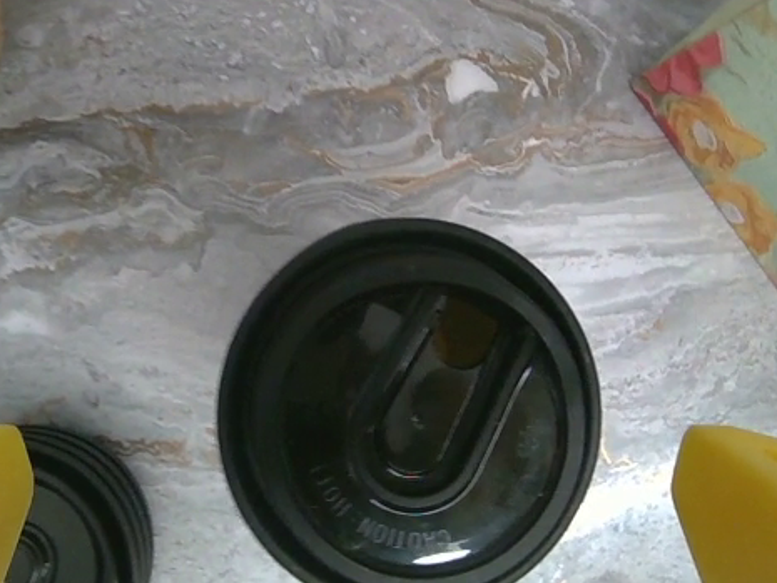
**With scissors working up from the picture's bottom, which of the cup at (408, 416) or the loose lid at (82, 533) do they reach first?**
the loose lid

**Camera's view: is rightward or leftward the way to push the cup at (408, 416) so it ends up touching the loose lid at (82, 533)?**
leftward

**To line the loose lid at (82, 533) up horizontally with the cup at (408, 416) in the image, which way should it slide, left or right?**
right

